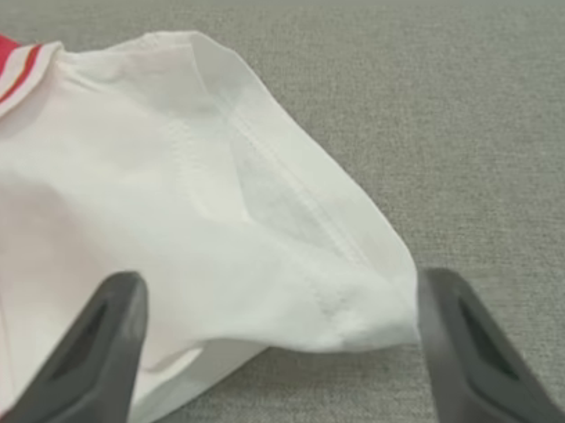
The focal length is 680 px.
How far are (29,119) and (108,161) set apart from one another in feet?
0.085

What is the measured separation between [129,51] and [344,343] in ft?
0.348

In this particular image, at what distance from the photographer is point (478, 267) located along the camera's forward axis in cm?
20.8

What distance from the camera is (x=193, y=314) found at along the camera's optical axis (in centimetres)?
15.3

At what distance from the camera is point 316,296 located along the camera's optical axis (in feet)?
0.522

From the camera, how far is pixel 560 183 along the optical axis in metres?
0.243

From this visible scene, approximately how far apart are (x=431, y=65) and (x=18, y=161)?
0.648 ft

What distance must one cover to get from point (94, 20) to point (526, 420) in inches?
12.35

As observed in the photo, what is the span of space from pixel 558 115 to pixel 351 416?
173 millimetres

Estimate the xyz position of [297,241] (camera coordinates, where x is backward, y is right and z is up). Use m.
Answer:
(-0.186, 0.004, -0.008)

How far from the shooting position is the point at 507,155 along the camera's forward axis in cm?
25.3

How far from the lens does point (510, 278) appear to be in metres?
0.205

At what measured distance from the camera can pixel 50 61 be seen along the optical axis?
19.9 cm

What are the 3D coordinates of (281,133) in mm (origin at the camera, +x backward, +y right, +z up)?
(-205, -1, 23)

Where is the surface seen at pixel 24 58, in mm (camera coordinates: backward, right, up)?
(-201, -77, 46)

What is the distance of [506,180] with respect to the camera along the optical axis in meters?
0.242

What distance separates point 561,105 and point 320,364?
0.173 m

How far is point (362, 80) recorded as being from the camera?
292 millimetres
